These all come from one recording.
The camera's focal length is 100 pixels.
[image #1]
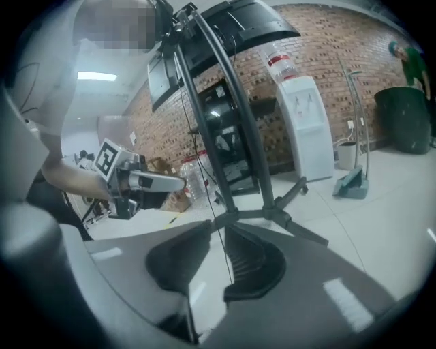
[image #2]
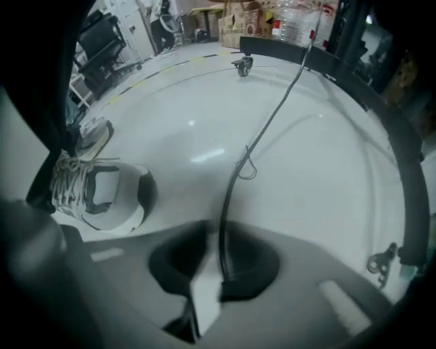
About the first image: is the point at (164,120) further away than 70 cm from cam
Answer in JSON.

{"answer": true}

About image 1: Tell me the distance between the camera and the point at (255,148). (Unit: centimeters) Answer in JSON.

{"answer_cm": 39}

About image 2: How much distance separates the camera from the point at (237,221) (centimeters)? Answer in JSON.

{"answer_cm": 15}

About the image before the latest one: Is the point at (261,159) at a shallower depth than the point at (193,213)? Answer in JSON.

{"answer": true}

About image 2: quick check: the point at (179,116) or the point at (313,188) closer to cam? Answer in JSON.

{"answer": "point at (313,188)"}

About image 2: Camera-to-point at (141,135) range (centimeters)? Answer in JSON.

{"answer_cm": 22}

